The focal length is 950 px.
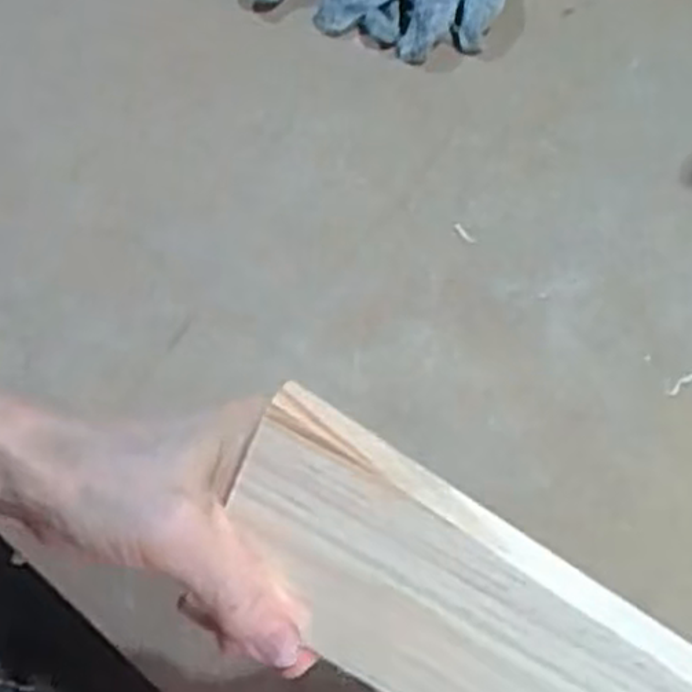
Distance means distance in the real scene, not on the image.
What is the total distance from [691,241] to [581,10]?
192mm

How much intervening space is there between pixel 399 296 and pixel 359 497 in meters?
0.197

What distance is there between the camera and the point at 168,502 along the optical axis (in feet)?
0.945

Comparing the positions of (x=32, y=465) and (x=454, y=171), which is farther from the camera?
(x=454, y=171)

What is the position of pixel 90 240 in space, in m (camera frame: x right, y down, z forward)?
(-0.132, -0.057, 0.494)

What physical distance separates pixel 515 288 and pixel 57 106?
287 millimetres

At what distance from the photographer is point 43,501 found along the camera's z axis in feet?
0.986

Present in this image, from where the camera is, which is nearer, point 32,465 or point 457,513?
point 457,513

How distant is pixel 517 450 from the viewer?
1.351 feet

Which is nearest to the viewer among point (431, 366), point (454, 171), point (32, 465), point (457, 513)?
point (457, 513)

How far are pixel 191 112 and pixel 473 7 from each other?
179 mm

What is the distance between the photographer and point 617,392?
423 millimetres

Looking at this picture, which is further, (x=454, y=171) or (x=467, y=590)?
(x=454, y=171)

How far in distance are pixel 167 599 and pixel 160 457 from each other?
0.362 ft

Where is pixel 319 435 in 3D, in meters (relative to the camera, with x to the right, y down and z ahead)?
(-0.007, 0.024, 0.276)

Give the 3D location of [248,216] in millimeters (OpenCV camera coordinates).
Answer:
(-51, -69, 497)

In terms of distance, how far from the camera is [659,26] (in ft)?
1.809

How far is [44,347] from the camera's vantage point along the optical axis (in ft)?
1.514

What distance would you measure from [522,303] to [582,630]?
0.206 meters

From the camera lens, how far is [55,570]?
0.400 metres

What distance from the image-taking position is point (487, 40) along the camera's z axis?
54.6 centimetres

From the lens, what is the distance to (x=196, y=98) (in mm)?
545

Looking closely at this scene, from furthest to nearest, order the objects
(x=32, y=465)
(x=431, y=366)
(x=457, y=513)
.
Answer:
1. (x=431, y=366)
2. (x=32, y=465)
3. (x=457, y=513)
